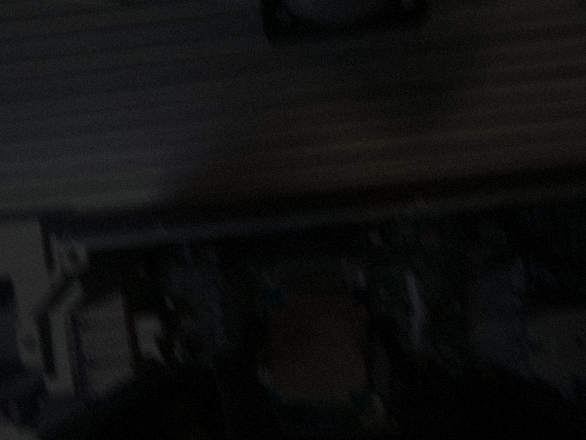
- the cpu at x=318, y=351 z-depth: 5 in
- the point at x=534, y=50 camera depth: 14 in
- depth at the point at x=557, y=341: 10 in
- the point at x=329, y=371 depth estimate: 5 in
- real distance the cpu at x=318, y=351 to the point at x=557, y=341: 9 in
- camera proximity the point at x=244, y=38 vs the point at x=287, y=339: the point at x=287, y=339
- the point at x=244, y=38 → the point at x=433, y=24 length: 7 in
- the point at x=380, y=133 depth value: 14 in
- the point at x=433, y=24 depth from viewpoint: 14 in
